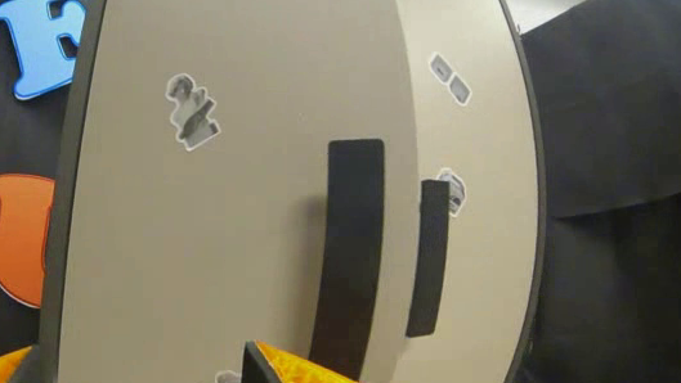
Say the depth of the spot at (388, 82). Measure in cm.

30.6 cm.

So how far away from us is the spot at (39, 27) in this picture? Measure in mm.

The camera is 740 mm from the spot at (39, 27).

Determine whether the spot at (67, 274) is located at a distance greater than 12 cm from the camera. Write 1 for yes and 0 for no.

1

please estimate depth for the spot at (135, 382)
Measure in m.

Estimated at 0.271 m.

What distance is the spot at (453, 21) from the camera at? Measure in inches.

17.8 in, roughly.

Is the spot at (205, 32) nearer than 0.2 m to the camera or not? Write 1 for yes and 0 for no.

0

